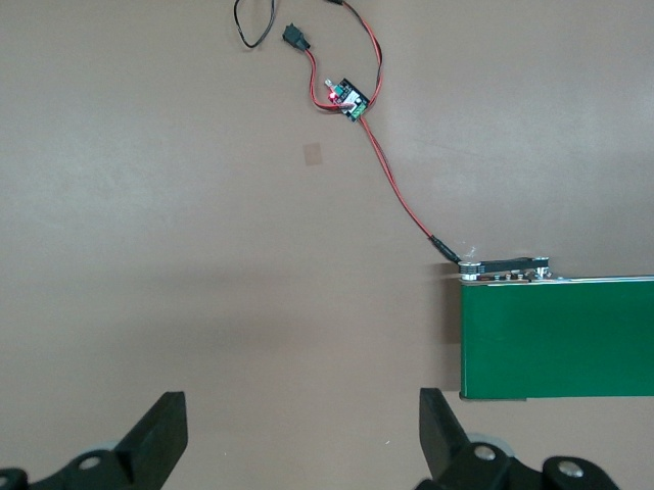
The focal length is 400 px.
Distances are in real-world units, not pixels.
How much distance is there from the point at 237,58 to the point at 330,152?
0.18 metres

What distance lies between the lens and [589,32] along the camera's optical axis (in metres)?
0.51

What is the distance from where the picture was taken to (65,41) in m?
0.55

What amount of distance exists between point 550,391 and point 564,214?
23.6 centimetres

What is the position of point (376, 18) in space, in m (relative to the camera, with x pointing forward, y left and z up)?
(0.526, -0.062, 0.309)

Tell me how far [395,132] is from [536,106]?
0.626 ft

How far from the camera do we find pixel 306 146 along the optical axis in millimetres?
550

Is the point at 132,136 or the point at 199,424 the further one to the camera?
the point at 199,424

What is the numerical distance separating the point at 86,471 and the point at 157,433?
0.086ft

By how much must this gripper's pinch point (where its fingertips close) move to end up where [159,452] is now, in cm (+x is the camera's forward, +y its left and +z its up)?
(-3.8, 4.5, -0.3)

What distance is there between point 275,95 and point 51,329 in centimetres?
48.6

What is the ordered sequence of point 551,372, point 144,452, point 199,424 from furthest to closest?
point 199,424
point 551,372
point 144,452

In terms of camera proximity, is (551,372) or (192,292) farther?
(192,292)

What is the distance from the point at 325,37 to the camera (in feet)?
1.74

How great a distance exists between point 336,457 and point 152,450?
1.785ft

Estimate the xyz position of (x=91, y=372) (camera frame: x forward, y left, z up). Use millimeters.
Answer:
(603, 367, -189)

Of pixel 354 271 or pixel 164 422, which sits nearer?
pixel 164 422

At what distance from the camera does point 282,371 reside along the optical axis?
58.7 cm

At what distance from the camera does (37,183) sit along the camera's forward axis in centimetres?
57.4

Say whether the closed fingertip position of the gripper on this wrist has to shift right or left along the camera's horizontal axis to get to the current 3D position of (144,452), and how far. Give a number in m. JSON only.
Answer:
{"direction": "left", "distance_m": 0.045}

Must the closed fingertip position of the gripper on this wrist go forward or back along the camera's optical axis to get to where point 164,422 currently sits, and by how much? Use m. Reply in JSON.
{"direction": "back", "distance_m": 0.035}

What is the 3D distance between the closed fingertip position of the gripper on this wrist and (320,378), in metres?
0.44

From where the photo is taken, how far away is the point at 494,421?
1.898 feet

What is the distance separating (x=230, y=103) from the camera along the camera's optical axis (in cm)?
54.8

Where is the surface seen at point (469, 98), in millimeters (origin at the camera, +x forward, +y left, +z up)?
(531, -188, 204)

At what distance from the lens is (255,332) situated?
0.58 m

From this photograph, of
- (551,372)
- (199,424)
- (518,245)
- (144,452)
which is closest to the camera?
(144,452)
